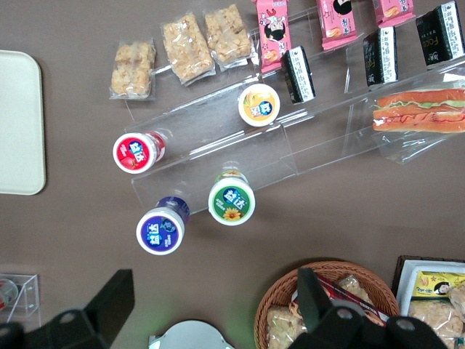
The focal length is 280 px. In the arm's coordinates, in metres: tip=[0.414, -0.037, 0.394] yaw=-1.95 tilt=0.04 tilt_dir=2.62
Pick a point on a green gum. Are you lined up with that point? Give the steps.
Green gum: pixel (232, 202)
Where the gripper would land: (228, 196)
Gap right in the picture ≈ 0.005 m
Gap up in the picture ≈ -0.007 m
Picture right, in the arm's axes = (cos(yaw), sin(yaw)) = (cos(-1.95), sin(-1.95)) = (-0.370, -0.929)
Picture up, in the arm's axes = (-sin(yaw), cos(yaw)) = (0.929, -0.370)
Move = gap right × picture right + gap up × picture up = 0.005 × (-0.370, -0.929) + (-0.007) × (0.929, -0.370) = (-0.008, -0.002) m
Target = tip + move = (0.414, -0.037) + (-0.008, -0.002) = (0.406, -0.039) m
Distance to move = √((-0.008)² + (-0.002)²) = 0.008 m
Lined up (within 0.02 m)? 0.008 < 0.02, so yes
